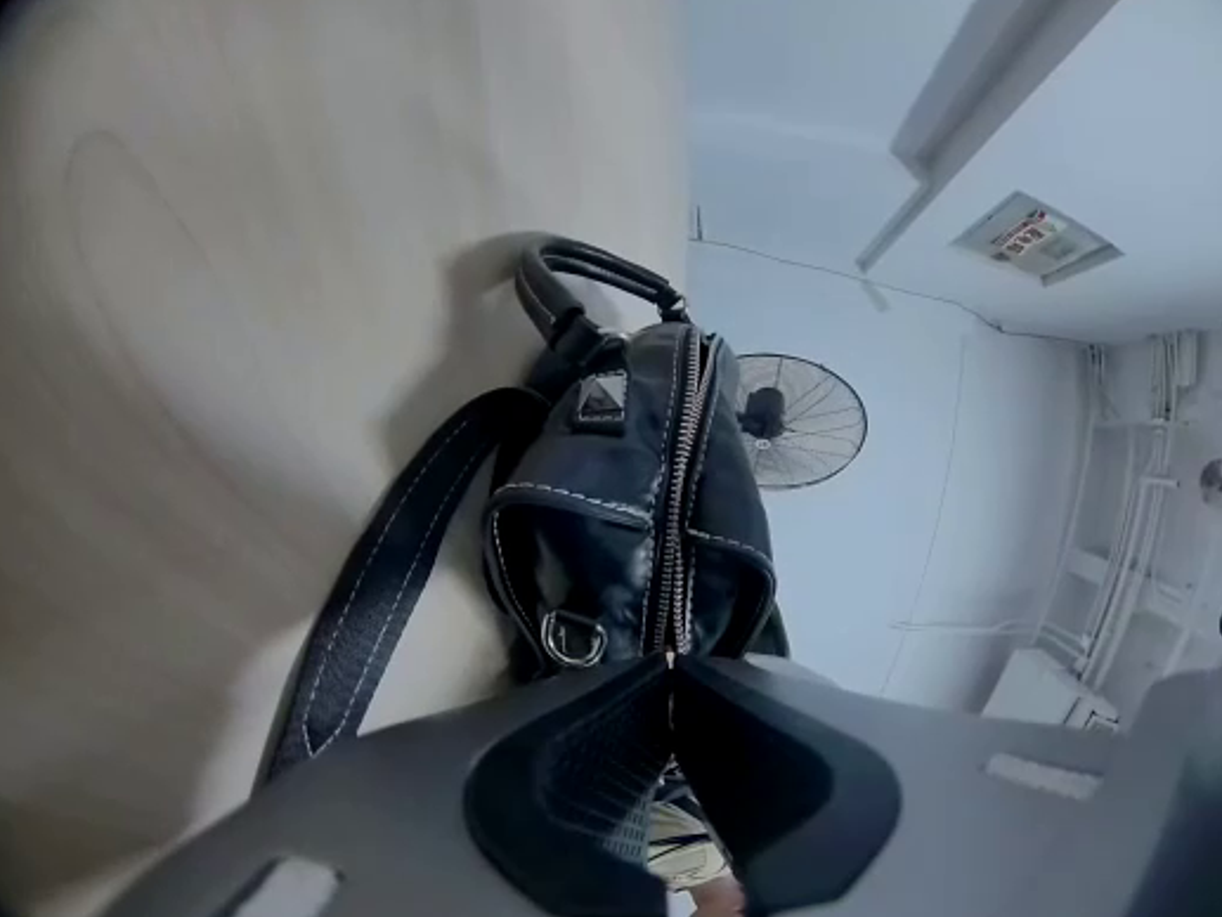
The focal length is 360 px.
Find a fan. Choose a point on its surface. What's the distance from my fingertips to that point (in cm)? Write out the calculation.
Where the fingertips would meet: pixel (689, 649), depth ≈ 11.0 cm
Fan: pixel (804, 421), depth ≈ 128.7 cm
Forward = object depth - fingertip depth = 128.7 - 11.0 = 117.7 cm
Right of the fingertips ≈ 51.8 cm
Down from the fingertips ≈ -29.2 cm
Distance = sqrt(forward^2 + right^2 + down^2) = sqrt(117.7^2 + 51.8^2 + (-29.2)^2) = 131.9 cm
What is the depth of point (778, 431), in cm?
130.9
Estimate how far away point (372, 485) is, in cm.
9.5
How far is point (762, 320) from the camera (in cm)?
144.7
